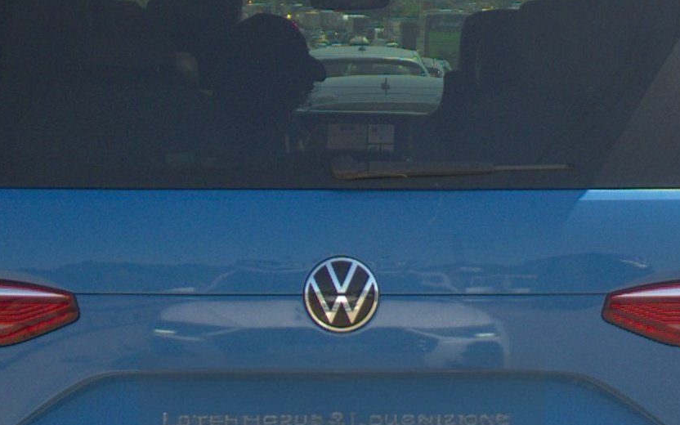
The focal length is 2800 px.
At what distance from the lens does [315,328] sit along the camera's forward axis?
15.8 ft

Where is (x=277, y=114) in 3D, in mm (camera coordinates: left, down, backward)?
(109, -172, -4916)

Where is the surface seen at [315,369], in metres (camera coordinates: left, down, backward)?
(0.04, 0.27, -4.82)

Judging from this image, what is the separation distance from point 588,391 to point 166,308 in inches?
29.0

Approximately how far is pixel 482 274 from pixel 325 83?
25.6 inches

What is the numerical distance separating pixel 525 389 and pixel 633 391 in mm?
182

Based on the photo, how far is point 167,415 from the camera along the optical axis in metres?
4.85

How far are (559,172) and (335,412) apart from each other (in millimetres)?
575

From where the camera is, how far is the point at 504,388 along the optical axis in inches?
189

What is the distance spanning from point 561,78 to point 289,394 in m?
0.74

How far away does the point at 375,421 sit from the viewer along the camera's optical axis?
15.9 ft

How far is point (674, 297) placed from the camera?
188 inches

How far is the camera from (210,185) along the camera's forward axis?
4884 millimetres

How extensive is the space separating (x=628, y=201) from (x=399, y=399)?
52cm

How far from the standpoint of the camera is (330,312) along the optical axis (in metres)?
4.82

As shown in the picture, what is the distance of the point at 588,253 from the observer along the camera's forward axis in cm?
481

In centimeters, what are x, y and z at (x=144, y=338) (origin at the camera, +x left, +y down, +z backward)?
(33, 21, -481)

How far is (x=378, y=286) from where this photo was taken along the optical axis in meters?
4.82
